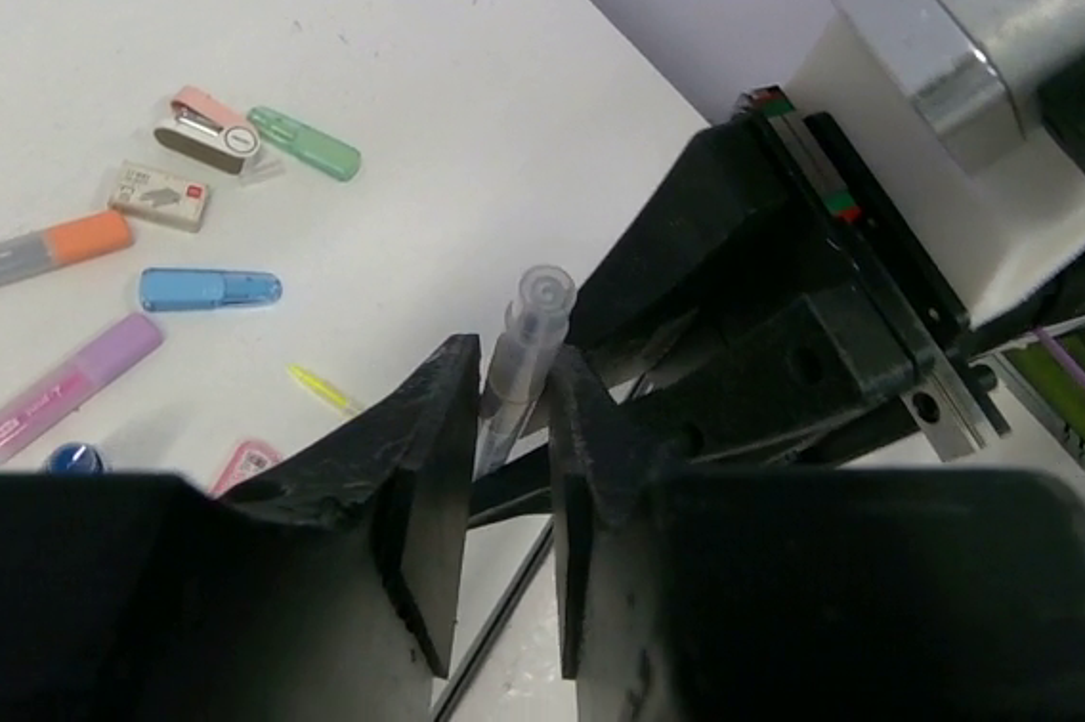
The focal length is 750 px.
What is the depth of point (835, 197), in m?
0.141
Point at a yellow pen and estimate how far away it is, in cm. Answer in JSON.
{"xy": [308, 379], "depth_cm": 49.9}
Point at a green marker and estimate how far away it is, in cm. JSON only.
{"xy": [300, 140], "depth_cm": 54.9}
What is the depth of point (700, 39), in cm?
79.8
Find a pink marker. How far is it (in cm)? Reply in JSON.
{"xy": [130, 339], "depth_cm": 44.1}
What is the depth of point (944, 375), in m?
0.135
